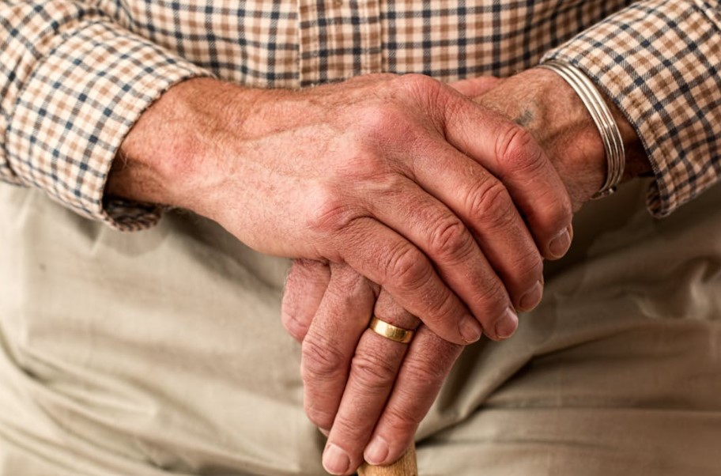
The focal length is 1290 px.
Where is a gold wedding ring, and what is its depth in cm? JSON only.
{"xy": [390, 330], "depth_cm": 59.0}
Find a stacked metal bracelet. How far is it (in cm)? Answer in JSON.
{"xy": [598, 119], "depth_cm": 60.7}
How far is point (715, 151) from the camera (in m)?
0.631
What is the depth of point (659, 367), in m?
0.657
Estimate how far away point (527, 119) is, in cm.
60.4
